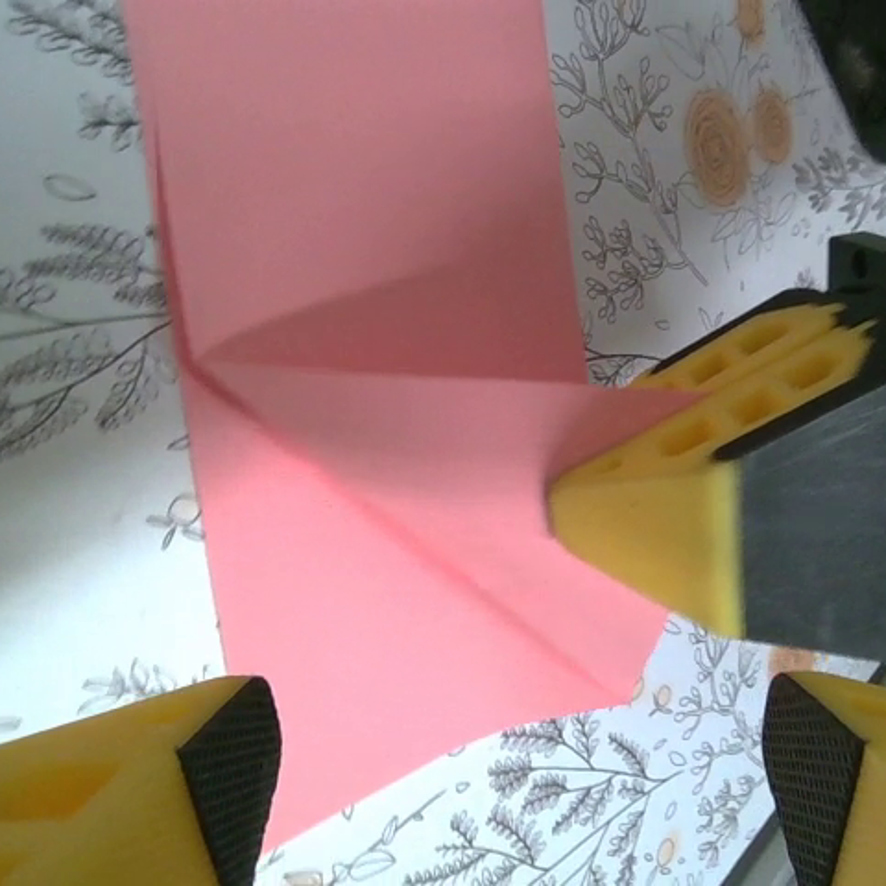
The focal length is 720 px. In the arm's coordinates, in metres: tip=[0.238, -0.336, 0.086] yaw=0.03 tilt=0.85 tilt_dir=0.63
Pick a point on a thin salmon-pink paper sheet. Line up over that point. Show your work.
Thin salmon-pink paper sheet: pixel (392, 397)
Going straight down, the gripper lands at: (280, 611)
Gap right in the image ≈ 0.019 m
Gap up in the image ≈ 0.043 m
Image right, in the arm's axes = (cos(yaw), sin(yaw)) = (cos(0.03), sin(0.03)) = (1.000, 0.030)
Image up, in the arm's axes = (-sin(yaw), cos(yaw)) = (-0.030, 1.000)
Move = gap right · image right + gap up · image up = 0.019 · (1.000, 0.030) + 0.043 · (-0.030, 1.000) = (0.018, 0.044) m
Target = tip + move = (0.238, -0.336) + (0.018, 0.044) = (0.256, -0.292) m
Distance to move = √(0.018² + 0.044²) = 0.048 m
Lined up before moving (within 0.02 m)? 0.048 ≥ 0.02, so no
